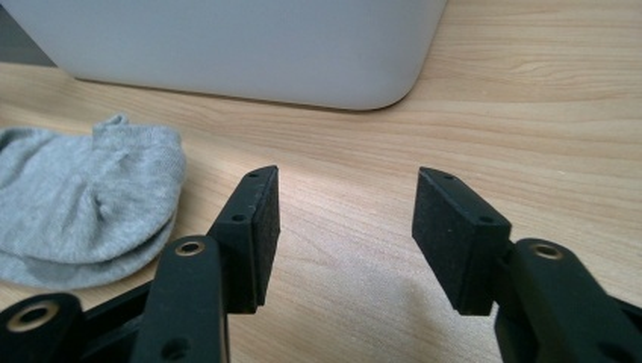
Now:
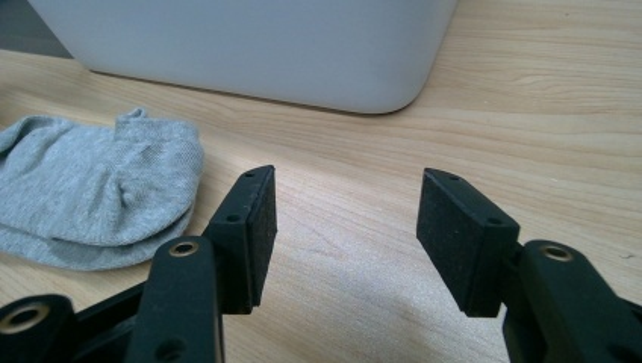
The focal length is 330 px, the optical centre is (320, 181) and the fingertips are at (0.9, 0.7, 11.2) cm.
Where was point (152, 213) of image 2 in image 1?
[130, 226]
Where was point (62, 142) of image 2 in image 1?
[42, 154]
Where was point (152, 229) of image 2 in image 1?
[130, 243]
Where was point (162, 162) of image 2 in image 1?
[141, 171]
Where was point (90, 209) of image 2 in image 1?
[63, 224]
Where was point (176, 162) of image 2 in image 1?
[155, 170]
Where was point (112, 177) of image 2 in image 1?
[88, 189]
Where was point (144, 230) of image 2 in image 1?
[122, 245]
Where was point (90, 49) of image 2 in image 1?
[74, 55]
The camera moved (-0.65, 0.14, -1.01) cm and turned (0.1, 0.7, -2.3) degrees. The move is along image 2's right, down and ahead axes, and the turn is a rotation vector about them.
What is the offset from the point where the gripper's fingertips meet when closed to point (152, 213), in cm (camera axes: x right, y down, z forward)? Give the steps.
In image 1: (130, 226)
Lens distortion: small
Without the rotation = (130, 226) rotated by (-0.1, -0.7, 2.3) degrees = (123, 219)
Parallax in x = 123 - 152 = -29 px
Pixels from centre = 123 - 320 = -197 px
Depth = (focal length * move right - pixels from centre * move ahead) / parallax = (330 * (-0.65) - (-197) * (-1.01)) / (-29) = (-214.5 - 198.97) / (-29) = -413.47 / (-29) = 14.3 cm
Right of the camera = (x - centre x) * depth / focal length = (152 - 320) * 14.3 / 330 = -7.3 cm
Down from the camera = (y - centre y) * depth / focal length = (213 - 181) * 14.3 / 330 = 1.4 cm
From the fingertips = (right, down, depth) - fingertips = (-7.3, 1.4, 14.3) - (0.9, 0.7, 11.2) = (-8.2, 0.7, 3.1) cm
Would closing now pinch that exact spot? no
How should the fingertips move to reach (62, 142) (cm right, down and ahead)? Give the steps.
In image 1: (42, 154)
Lens distortion: small
Without the rotation = (42, 154) rotated by (-0.1, -0.7, 2.3) degrees = (36, 143)
Parallax in x = 36 - 62 = -26 px
Pixels from centre = 36 - 320 = -284 px
Depth = (focal length * move right - pixels from centre * move ahead) / parallax = (330 * (-0.65) - (-284) * (-1.01)) / (-26) = (-214.5 - 286.84) / (-26) = -501.34 / (-26) = 19.3 cm
Right of the camera = (x - centre x) * depth / focal length = (62 - 320) * 19.3 / 330 = -15.1 cm
Down from the camera = (y - centre y) * depth / focal length = (142 - 181) * 19.3 / 330 = -2.3 cm
From the fingertips = (right, down, depth) - fingertips = (-15.1, -2.3, 19.3) - (0.9, 0.7, 11.2) = (-16.0, -3.0, 8.1) cm
Would closing now pinch that exact spot? no
